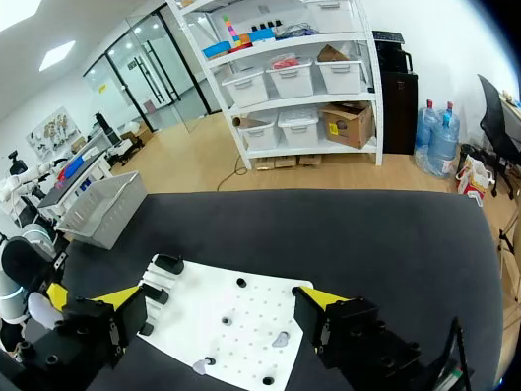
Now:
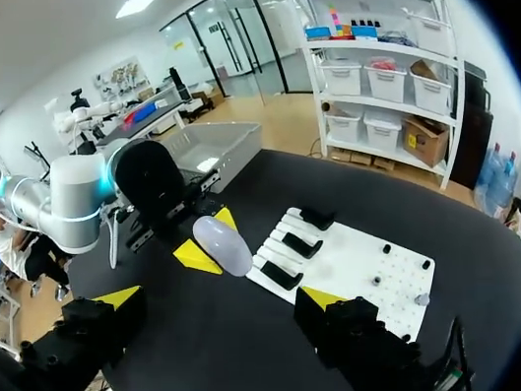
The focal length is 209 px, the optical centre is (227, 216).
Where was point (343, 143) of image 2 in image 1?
[263, 152]
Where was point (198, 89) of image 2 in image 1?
[126, 129]
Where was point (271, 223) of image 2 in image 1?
[142, 272]
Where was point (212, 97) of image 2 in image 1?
[140, 134]
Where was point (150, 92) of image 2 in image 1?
[81, 141]
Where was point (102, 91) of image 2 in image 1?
[37, 148]
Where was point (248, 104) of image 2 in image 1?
[174, 135]
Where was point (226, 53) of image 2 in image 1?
[147, 88]
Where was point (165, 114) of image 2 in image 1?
[90, 167]
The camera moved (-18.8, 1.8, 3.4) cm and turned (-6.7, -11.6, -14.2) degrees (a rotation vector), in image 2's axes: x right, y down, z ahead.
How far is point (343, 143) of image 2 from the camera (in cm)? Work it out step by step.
Same point in image 1: (263, 152)
Lens distortion: too large to triangulate
Depth by eye ≈ 146.6 cm
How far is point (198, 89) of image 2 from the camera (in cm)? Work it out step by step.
Same point in image 1: (126, 129)
Lens distortion: too large to triangulate
Depth by eye ≈ 369.6 cm
